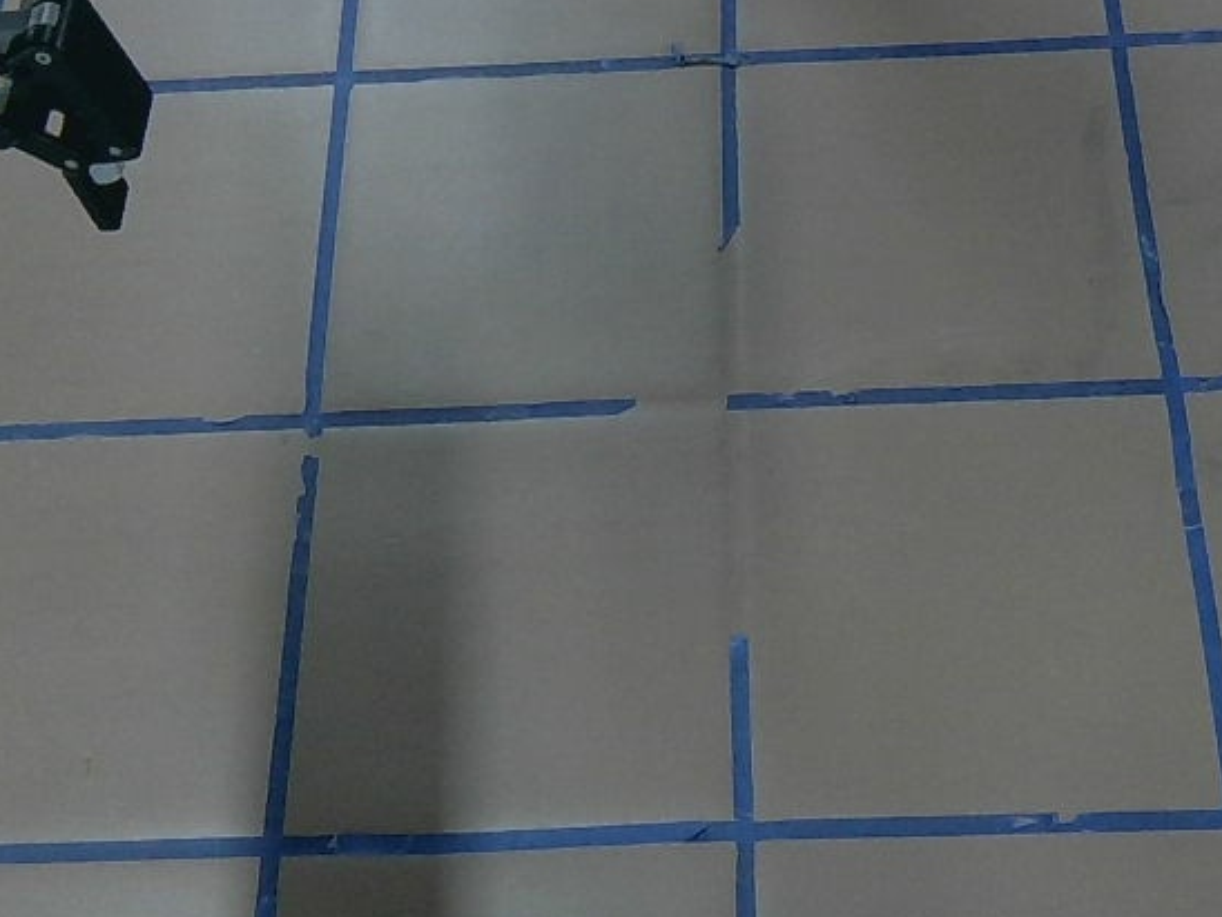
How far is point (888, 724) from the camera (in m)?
0.803
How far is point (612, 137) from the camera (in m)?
0.963
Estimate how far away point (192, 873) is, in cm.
79.5
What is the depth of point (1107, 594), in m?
0.828
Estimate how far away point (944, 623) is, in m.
0.828
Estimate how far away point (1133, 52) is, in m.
0.964
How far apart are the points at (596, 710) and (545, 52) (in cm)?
42.8
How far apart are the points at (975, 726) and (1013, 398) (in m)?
0.188
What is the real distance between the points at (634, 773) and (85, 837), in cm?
28.4
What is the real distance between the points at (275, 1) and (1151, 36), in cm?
56.5
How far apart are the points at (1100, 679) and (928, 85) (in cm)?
38.3
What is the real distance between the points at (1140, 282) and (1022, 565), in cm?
18.9
